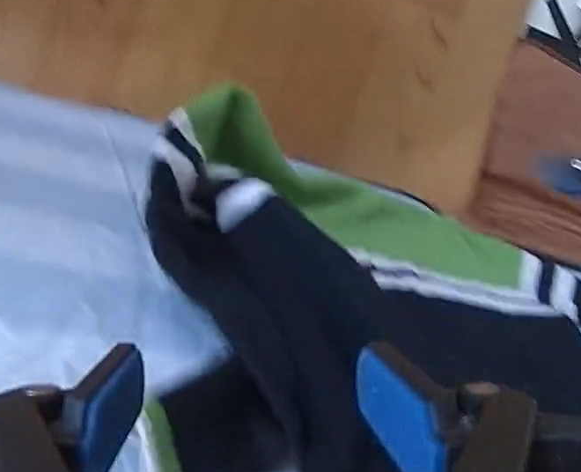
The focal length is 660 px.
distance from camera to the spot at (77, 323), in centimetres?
The spot at (77, 323) has a depth from the camera of 31.3 centimetres.
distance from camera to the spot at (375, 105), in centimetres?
The spot at (375, 105) has a depth from the camera of 73.5 centimetres.
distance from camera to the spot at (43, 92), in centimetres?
The spot at (43, 92) has a depth from the camera of 61.7 centimetres.
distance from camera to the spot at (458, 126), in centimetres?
The spot at (458, 126) has a depth from the camera of 76.9 centimetres.
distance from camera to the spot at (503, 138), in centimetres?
The spot at (503, 138) has a depth from the camera of 79.5 centimetres.
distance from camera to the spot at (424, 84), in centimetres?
The spot at (424, 84) has a depth from the camera of 74.0 centimetres.
